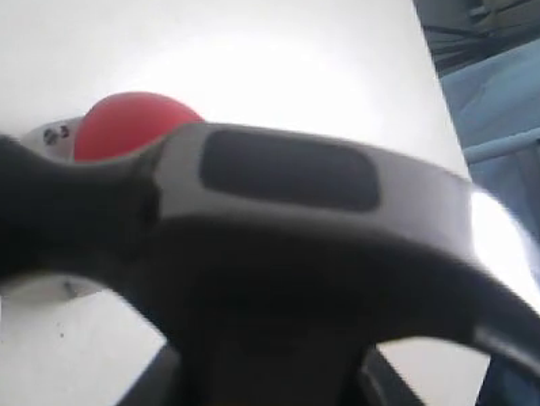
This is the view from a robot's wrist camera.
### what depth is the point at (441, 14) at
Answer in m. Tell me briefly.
The point at (441, 14) appears at a camera distance of 3.414 m.

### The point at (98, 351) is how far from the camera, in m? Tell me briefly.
The camera sees the point at (98, 351) at a depth of 0.339 m.

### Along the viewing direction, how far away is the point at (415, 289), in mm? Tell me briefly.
The point at (415, 289) appears at a camera distance of 72 mm.

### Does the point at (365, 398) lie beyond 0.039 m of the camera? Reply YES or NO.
YES

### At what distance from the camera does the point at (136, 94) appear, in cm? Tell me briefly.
In this image, the depth of the point at (136, 94) is roughly 32.4 cm.

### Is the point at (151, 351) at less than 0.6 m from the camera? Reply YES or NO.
YES

